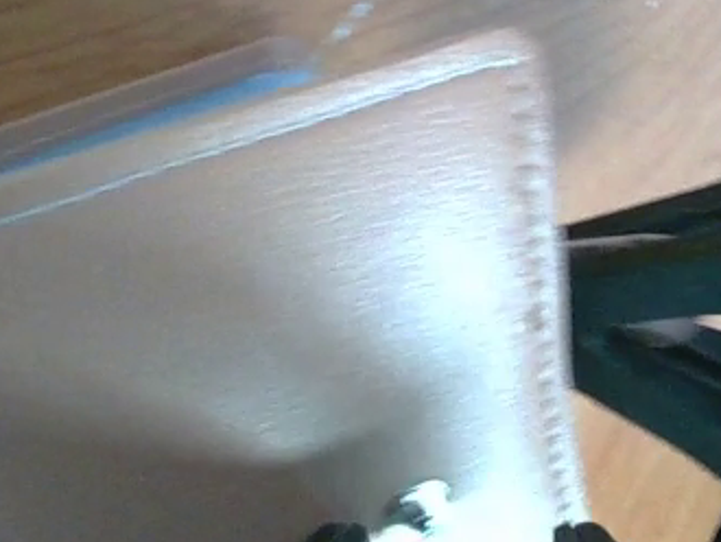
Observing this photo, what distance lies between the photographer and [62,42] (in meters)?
0.104

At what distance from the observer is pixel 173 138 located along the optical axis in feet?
0.275

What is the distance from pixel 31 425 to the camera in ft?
0.285

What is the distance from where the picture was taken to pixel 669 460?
29.0 centimetres

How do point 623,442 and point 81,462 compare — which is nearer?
point 81,462

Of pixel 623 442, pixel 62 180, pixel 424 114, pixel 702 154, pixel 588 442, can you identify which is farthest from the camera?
pixel 702 154

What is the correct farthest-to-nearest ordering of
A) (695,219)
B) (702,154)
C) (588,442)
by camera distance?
(702,154) > (588,442) > (695,219)

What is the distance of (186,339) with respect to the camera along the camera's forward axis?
0.088m

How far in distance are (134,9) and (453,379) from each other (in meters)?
0.062

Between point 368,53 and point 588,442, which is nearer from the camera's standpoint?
point 368,53

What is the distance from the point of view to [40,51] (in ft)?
0.334

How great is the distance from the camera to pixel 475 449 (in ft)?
0.374

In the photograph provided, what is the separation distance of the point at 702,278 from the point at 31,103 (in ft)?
0.297

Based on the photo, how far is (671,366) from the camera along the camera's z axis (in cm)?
13.6

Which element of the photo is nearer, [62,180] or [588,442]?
[62,180]

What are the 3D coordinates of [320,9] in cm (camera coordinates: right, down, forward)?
(-0.6, -4.1, 13.4)

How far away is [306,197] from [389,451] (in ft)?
0.111

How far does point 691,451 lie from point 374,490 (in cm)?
5.9

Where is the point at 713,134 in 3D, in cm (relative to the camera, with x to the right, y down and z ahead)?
(12.1, -4.7, 28.3)

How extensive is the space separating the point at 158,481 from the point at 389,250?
1.40 inches

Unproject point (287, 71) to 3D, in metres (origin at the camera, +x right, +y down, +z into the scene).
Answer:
(-0.011, -0.030, 0.131)

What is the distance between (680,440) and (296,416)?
0.230 feet

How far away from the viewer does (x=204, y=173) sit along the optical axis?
3.36 inches
